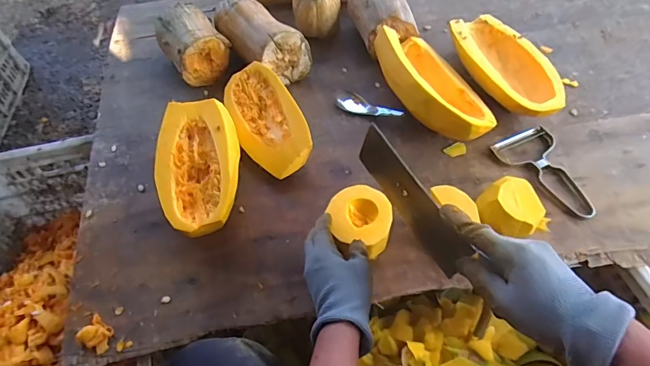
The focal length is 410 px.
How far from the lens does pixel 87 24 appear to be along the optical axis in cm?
139.0

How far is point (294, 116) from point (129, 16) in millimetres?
531

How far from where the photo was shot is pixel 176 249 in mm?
570

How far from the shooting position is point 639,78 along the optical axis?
69.7cm

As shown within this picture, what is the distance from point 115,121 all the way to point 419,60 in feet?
1.72

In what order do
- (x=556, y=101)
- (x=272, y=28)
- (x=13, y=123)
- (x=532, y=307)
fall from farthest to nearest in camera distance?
(x=13, y=123)
(x=272, y=28)
(x=556, y=101)
(x=532, y=307)

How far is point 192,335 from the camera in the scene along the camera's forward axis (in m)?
0.52

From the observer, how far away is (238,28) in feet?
2.31

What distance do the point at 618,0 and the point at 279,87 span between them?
0.69 m

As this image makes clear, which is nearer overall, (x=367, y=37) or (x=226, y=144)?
(x=226, y=144)

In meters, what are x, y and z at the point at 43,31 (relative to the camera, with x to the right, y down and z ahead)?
(-0.964, -0.518, 1.379)

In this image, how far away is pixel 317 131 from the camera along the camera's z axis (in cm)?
66.5

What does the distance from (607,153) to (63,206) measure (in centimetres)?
99.8

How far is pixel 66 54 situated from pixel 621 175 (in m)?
1.51

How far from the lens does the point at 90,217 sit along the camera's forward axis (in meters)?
0.61

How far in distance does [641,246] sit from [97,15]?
1629 millimetres

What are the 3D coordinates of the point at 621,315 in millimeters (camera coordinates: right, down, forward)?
(216, 96, 311)

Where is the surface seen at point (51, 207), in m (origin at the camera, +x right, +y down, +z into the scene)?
(-0.578, 0.051, 0.857)

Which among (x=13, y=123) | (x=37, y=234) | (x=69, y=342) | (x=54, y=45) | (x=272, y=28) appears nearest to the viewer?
(x=69, y=342)

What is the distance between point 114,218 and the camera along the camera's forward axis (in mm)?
604

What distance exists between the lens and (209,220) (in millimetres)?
526

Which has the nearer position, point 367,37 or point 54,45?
point 367,37

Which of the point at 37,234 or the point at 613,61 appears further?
the point at 37,234
